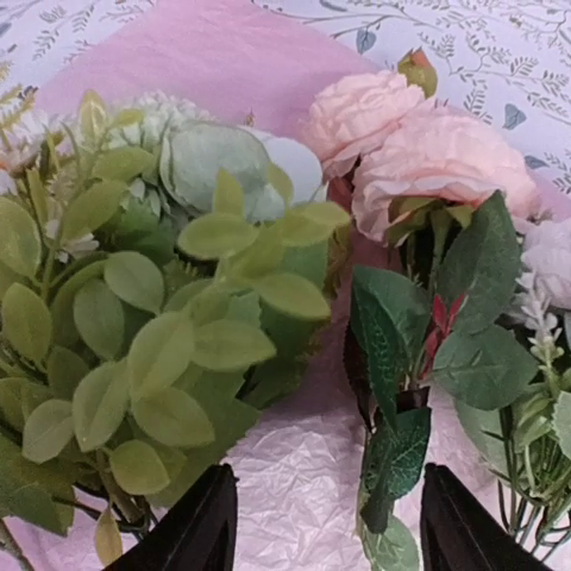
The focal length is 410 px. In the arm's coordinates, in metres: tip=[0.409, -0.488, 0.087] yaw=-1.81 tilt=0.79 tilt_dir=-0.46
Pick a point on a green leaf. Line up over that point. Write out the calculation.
Green leaf: at (25, 315)
Going straight down, the gripper lands at: (290, 453)
Error right in the image ≈ -0.078 m
Error up in the image ≈ 0.038 m
Image right, in the arm's axes = (cos(yaw), sin(yaw)) = (cos(-1.81), sin(-1.81)) = (-0.237, -0.972)
Image up, in the arm's axes = (-sin(yaw), cos(yaw)) = (0.972, -0.237)
Move = error right × image right + error up × image up = -0.078 × (-0.237, -0.972) + 0.038 × (0.972, -0.237) = (0.055, 0.067) m
New position = tip + move = (0.409, -0.488) + (0.055, 0.067) = (0.464, -0.421) m
Distance to move = √(0.055² + 0.067²) = 0.087 m
Lined up before moving (within 0.02 m)? 0.087 ≥ 0.02, so no
